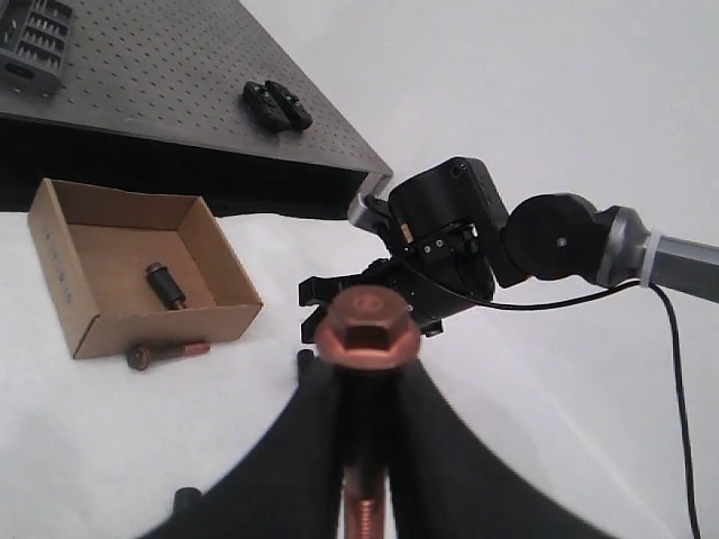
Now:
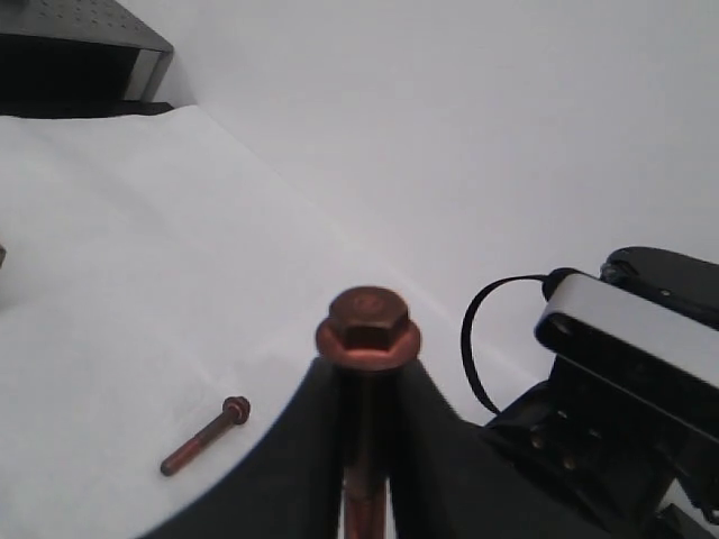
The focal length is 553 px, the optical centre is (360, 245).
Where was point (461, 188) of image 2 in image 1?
[617, 321]
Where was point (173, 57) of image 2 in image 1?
[391, 179]
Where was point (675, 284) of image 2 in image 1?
moved
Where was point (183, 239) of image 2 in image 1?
hidden
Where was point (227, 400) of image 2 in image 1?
hidden
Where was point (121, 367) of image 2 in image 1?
hidden
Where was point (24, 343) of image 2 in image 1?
[260, 366]
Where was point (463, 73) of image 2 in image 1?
hidden
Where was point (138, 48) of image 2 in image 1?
[367, 172]
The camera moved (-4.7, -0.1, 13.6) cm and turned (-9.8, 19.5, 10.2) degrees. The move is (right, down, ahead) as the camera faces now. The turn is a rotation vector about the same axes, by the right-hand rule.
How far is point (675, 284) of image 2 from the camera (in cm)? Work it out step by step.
In image 1: it moved, so can't triangulate
Depth ~ 19.1 cm
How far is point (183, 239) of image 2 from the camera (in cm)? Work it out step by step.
In image 1: hidden, so can't triangulate
Depth ~ 51.0 cm
